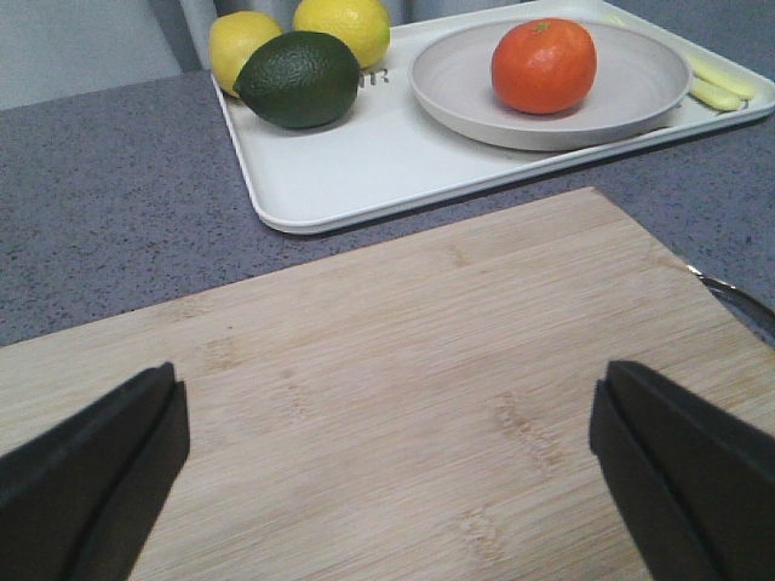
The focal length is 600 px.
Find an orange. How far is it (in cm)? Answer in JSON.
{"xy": [545, 59], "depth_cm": 38.8}
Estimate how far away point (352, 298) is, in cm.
28.3
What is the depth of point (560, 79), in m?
0.391
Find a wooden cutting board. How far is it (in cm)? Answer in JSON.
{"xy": [391, 392], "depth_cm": 24.1}
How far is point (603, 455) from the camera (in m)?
0.113
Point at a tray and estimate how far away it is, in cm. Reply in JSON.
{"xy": [389, 160], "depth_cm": 39.9}
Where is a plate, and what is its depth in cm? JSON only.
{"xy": [644, 78], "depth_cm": 45.9}
